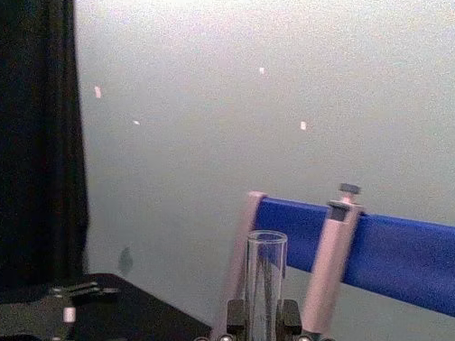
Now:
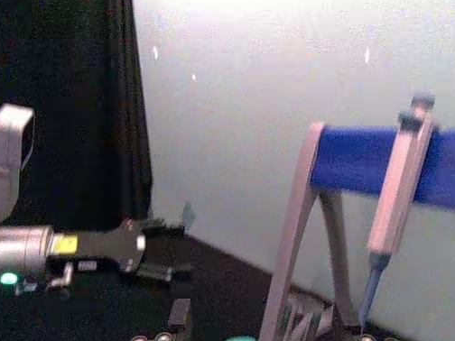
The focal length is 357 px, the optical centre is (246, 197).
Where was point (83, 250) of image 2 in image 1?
[1, 327]
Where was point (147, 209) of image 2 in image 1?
[82, 251]
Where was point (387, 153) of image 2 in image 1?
[319, 233]
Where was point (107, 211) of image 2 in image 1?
[37, 253]
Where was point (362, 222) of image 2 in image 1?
[298, 281]
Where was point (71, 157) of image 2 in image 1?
out of view
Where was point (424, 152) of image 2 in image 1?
[352, 236]
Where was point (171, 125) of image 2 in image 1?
[112, 167]
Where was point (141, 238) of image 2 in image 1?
[69, 309]
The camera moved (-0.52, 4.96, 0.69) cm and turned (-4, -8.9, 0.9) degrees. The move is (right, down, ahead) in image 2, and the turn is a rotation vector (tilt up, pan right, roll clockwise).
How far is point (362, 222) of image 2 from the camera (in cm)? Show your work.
Same point in image 1: (298, 281)
Lens distortion: small
Corrected for the turn = (298, 281) rotated by (4, 8.9, -0.9) degrees = (356, 256)
Parallax in y = 256 - 222 = 34 px
Pixels from centre = 256 - 197 = 59 px
Depth = (focal length * move down - pixels from centre * move ahead) / parallax = (357 * 4.96 - 59 * 0.69) / 34 = (1770.72 - 40.71) / 34 = 1730.01 / 34 = 50.9 cm
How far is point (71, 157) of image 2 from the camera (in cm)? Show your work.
Same point in image 1: out of view, so can't triangulate
Estimated depth ≈ 92.7 cm
